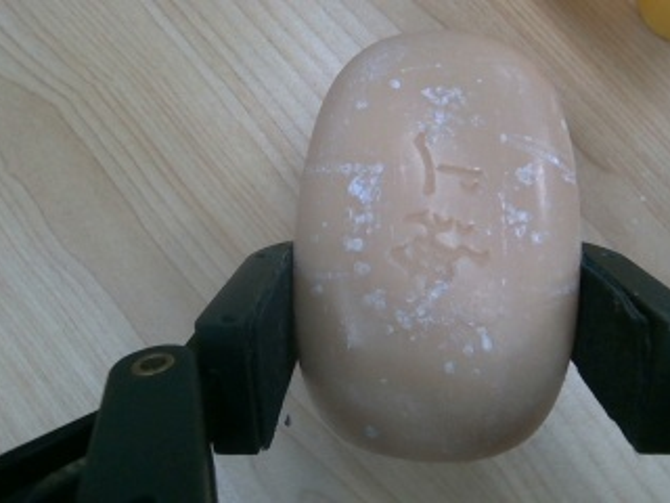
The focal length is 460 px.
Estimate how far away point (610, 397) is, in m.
0.08
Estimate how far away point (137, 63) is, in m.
0.14
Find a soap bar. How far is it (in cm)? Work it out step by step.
Location: (436, 242)
Edges: (296, 246), (578, 246)
Apparent size = 578 − 296 = 282 px
Physical size ≈ 4.9 cm
Depth = focal length × physical size / apparent size = 460 × 4.9 / 282 = 8.0 cm
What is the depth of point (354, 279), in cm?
7.5
